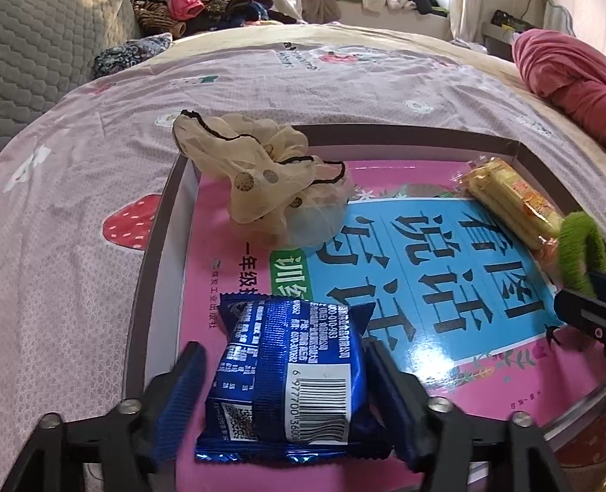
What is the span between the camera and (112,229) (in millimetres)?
175

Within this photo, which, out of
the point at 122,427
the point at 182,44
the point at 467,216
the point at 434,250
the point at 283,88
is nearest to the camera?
the point at 122,427

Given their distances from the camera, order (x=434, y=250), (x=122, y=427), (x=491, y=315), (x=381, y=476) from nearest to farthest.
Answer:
(x=122, y=427) < (x=381, y=476) < (x=491, y=315) < (x=434, y=250)

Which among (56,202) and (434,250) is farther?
(56,202)

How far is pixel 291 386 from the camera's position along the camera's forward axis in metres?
0.09

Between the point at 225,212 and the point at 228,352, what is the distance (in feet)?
0.34

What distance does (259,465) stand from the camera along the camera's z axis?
0.292 feet

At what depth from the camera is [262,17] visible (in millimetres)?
1321

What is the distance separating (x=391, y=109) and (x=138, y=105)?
31.6 centimetres

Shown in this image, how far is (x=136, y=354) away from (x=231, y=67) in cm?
45.4

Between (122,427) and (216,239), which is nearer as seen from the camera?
(122,427)

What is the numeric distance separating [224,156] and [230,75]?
330 mm

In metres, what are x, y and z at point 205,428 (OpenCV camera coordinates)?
(-0.035, 0.066, 0.089)

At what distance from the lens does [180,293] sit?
14.1 cm

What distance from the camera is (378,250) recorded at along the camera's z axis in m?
0.16

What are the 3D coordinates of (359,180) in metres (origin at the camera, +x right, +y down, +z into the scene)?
(0.040, -0.046, 0.204)

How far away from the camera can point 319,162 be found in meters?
0.18

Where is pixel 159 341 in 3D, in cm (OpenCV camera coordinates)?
(-6.2, 4.1, 11.3)

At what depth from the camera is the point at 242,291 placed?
14.5cm

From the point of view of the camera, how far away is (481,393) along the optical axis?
107 millimetres

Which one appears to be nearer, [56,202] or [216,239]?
[216,239]

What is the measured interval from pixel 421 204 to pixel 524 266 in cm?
8.4

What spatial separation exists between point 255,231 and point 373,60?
492 millimetres
